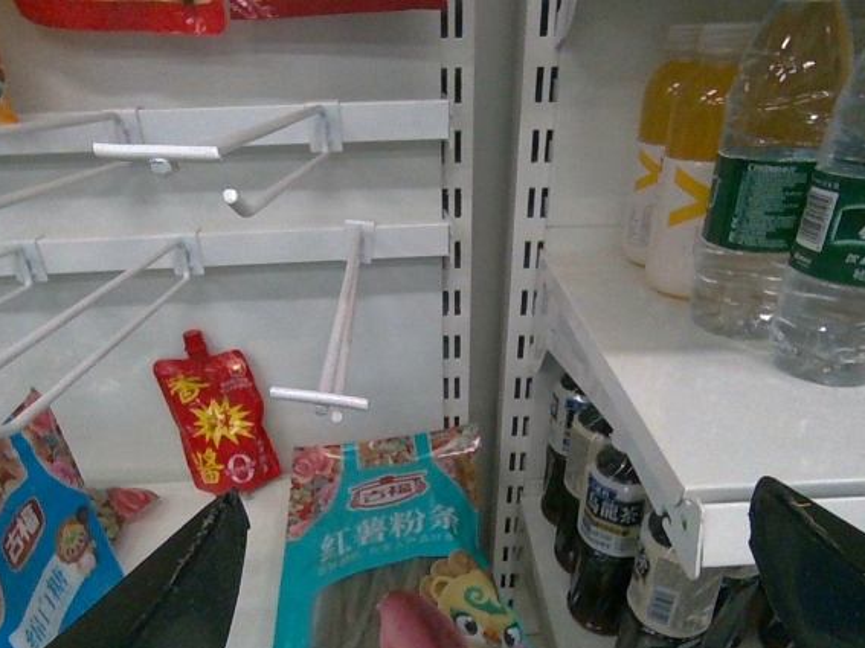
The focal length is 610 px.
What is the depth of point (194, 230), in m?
0.503
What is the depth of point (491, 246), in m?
0.596
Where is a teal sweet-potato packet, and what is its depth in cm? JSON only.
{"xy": [397, 609], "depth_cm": 44.6}
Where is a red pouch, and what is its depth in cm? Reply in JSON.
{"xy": [212, 421], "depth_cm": 60.4}
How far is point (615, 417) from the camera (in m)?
0.377
